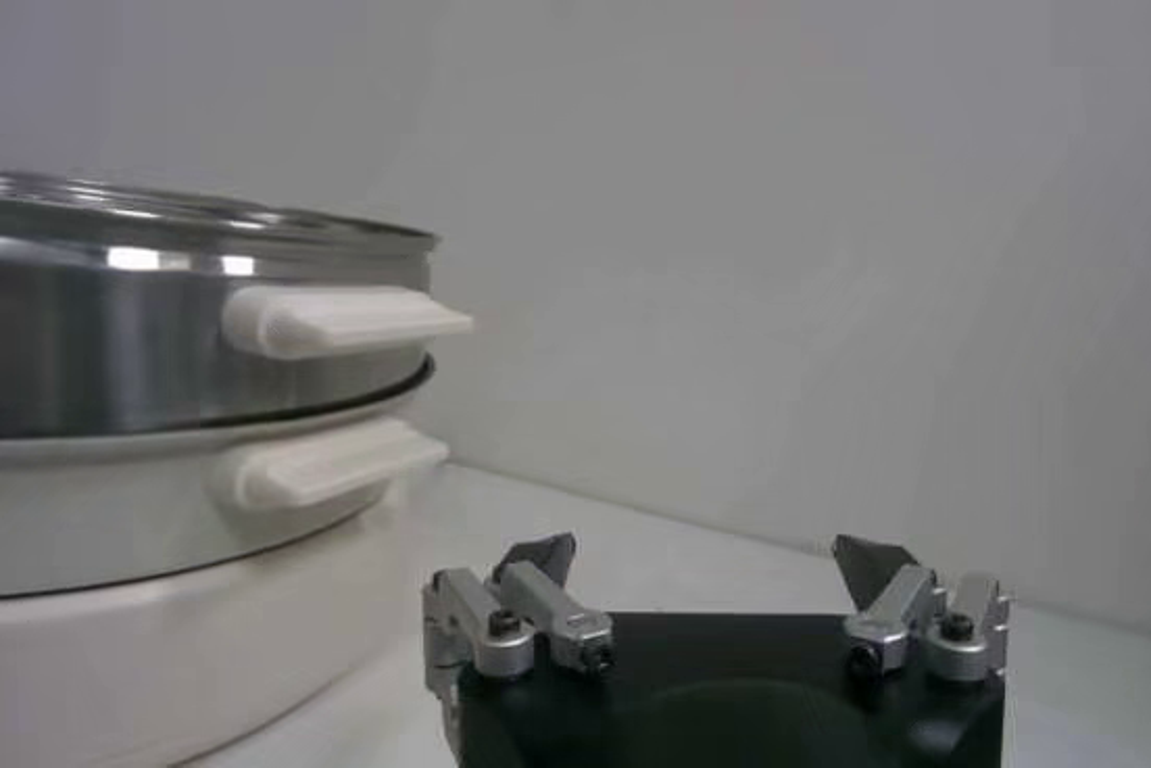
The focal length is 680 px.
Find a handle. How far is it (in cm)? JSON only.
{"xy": [284, 320], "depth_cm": 23.3}
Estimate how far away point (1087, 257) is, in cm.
48.0
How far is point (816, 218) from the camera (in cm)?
53.0
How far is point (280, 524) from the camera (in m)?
0.28
